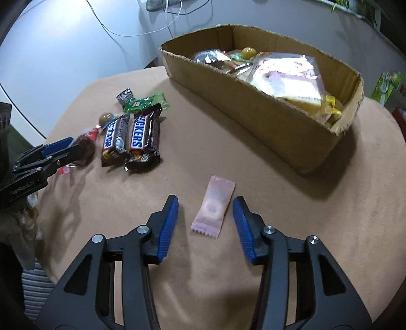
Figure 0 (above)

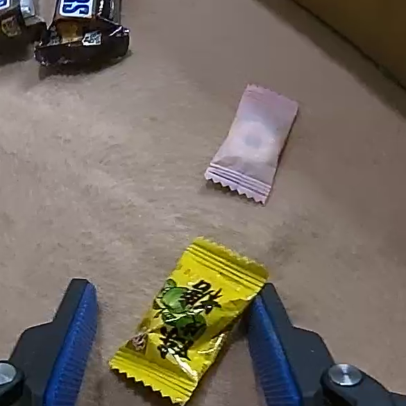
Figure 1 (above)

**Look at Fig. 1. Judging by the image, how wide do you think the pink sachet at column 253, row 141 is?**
0.8 inches.

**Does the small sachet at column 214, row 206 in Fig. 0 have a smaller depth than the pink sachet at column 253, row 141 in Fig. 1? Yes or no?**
Yes.

